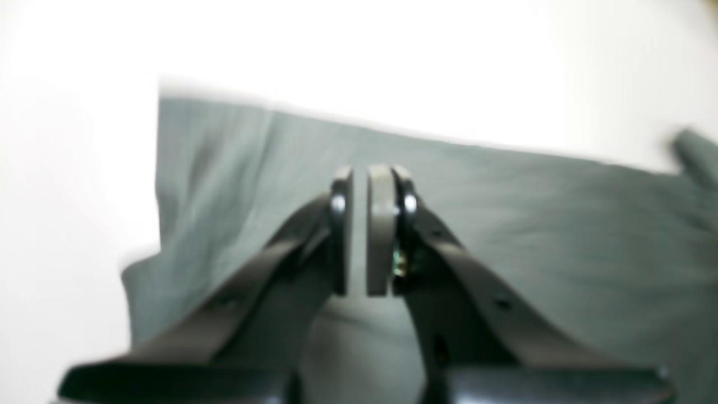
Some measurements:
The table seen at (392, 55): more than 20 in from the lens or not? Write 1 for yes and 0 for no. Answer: 0
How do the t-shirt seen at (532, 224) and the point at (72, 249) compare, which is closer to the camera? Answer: Closer: the point at (72, 249)
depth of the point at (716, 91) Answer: Estimated at 34.3 cm.
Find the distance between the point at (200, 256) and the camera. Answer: About 18.1 cm.
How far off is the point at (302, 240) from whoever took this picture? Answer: Around 8.2 cm.
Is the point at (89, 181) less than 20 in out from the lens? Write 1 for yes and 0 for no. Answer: 1
